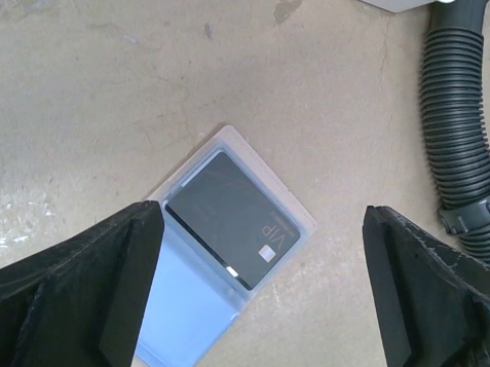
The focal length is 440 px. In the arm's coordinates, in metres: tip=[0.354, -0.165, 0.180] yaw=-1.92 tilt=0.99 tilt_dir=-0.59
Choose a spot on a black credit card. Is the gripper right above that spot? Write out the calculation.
Black credit card: pixel (222, 209)
Where the gripper would land: (187, 200)
Error right in the picture ≈ 0.025 m
Error up in the picture ≈ -0.006 m
Picture right, in the arm's axes = (cos(yaw), sin(yaw)) = (cos(-1.92), sin(-1.92)) = (-0.342, -0.940)
Picture up, in the arm's axes = (-sin(yaw), cos(yaw)) = (0.940, -0.342)
Move = error right · picture right + error up · picture up = 0.025 · (-0.342, -0.940) + (-0.006) · (0.940, -0.342) = (-0.014, -0.021) m
Goal = tip + move = (0.354, -0.165) + (-0.014, -0.021) = (0.340, -0.186) m
Distance to move = √((-0.014)² + (-0.021)²) = 0.025 m
Lined up (within 0.02 m)? 0.025 ≥ 0.02, so no
